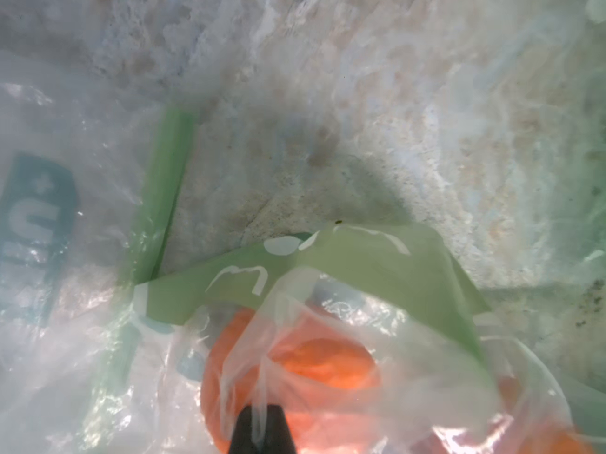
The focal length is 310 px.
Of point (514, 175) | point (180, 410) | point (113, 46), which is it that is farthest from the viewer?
point (514, 175)

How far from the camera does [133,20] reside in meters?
0.114

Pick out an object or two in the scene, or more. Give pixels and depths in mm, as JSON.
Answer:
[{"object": "green zip strip", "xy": [162, 186], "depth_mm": 127}]

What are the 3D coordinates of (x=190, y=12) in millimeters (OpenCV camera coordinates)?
(-44, -78, 119)

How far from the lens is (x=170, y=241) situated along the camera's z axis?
0.433 ft

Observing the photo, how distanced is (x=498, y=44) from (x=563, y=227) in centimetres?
9.3

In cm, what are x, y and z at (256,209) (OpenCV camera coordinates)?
(-2.2, -0.7, 13.9)

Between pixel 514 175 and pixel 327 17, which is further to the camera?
pixel 514 175

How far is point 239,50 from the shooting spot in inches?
4.95

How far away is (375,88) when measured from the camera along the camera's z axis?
143mm

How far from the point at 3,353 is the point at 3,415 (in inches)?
1.24

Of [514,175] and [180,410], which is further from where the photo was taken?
[514,175]

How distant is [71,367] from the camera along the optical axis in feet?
0.429

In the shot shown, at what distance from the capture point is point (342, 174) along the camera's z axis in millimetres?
147

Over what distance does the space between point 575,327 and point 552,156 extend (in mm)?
95

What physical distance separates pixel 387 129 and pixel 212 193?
0.269 feet

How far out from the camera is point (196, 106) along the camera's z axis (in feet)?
0.410

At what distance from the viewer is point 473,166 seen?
0.531ft
